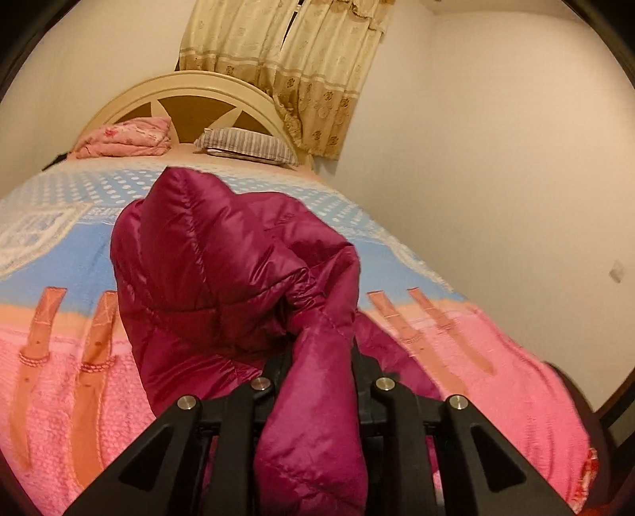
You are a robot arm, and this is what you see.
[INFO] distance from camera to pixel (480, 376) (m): 0.36
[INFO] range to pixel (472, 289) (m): 1.26
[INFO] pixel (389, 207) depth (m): 1.74
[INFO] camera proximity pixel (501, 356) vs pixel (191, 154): pixel (501, 356)
